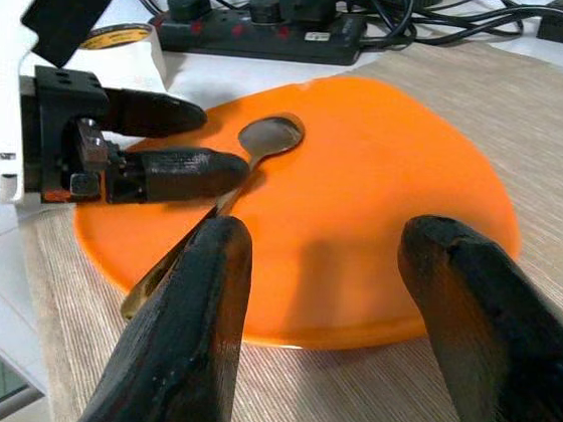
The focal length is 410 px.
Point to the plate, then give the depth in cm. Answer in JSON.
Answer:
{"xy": [376, 165], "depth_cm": 24.3}

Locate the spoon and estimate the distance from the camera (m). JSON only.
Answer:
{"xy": [269, 136], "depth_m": 0.273}

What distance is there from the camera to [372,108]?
0.927 feet

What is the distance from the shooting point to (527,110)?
11.11 inches

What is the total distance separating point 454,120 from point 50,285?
27.2cm

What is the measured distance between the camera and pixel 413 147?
0.814 feet

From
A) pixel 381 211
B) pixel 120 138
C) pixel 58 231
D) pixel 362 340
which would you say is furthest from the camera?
pixel 120 138

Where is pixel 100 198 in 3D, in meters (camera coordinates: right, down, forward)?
(-0.089, -0.006, 0.200)

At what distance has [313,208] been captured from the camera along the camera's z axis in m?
0.22

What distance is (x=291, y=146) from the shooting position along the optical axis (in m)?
0.26

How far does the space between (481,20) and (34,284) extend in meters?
0.41

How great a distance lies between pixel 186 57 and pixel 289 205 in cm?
29.5

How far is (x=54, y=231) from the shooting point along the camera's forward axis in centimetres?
24.0

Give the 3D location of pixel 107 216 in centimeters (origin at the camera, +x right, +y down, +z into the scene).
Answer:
(-9.6, 0.3, 22.5)

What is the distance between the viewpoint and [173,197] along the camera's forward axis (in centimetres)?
20.8

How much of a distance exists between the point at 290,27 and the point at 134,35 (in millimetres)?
157

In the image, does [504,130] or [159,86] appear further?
[159,86]

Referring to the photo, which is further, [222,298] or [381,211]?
[381,211]

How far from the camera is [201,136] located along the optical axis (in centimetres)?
28.1
